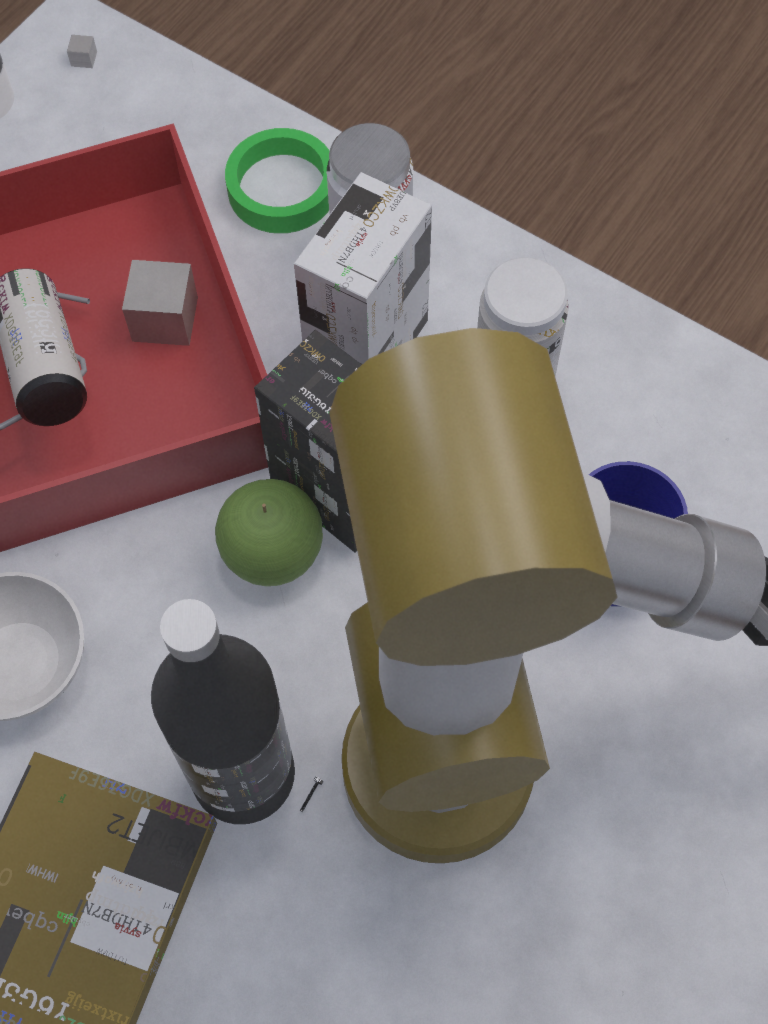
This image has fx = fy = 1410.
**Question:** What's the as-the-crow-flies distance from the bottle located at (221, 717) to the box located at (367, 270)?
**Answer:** 0.367 meters.

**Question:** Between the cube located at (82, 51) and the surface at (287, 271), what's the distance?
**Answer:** 0.302 meters.

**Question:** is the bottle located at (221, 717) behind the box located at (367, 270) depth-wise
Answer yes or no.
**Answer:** No.

